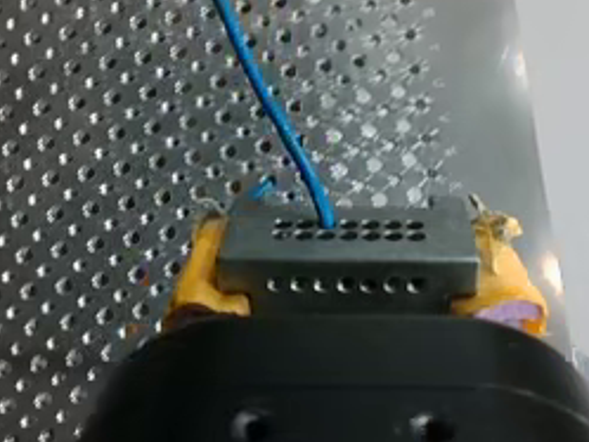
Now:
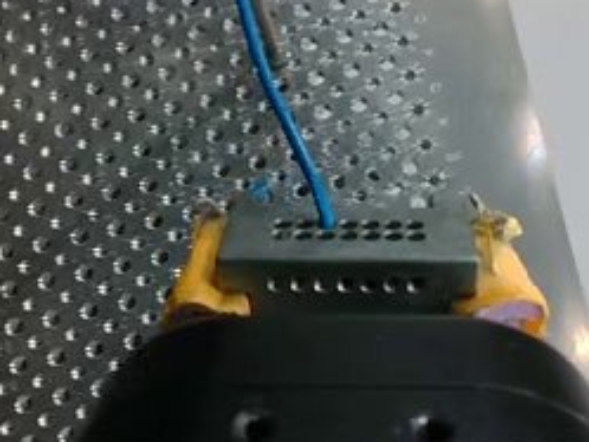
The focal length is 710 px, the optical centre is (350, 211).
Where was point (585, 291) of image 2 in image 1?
[540, 148]
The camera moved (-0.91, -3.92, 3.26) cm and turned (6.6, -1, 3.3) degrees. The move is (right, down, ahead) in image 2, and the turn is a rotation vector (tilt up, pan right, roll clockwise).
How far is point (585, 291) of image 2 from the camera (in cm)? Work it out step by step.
Match in image 1: (540, 148)
Lens distortion: small
With the camera's turn undone = (540, 148) rotated by (-6.6, 1, -3.3) degrees = (551, 219)
Parallax in y = 219 − 291 = -72 px
Pixels from centre = 219 − 211 = 8 px
Depth = (focal length × move down − pixels from centre × move ahead) ÷ parallax = (710 × (-3.92) − 8 × 3.26) ÷ (-72) = (-2783.2 − 26.08) ÷ (-72) = -2809.28 ÷ (-72) = 39.0 cm
